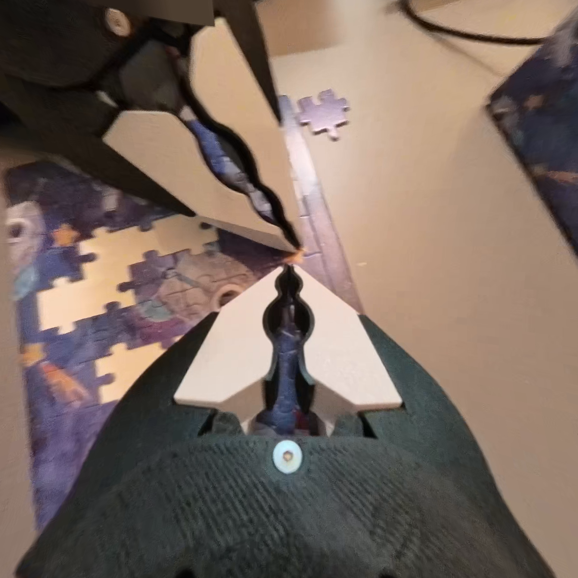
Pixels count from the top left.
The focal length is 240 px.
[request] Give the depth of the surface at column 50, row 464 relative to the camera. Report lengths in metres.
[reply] 0.139 metres or so.
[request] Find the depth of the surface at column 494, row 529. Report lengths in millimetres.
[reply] Estimated at 43 millimetres.
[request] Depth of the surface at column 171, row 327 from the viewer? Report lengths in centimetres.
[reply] Roughly 15.1 centimetres.
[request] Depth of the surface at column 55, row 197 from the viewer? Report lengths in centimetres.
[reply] I'd estimate 16.7 centimetres.
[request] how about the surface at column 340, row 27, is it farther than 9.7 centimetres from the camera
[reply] yes
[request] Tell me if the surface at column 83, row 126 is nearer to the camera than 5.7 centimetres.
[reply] no
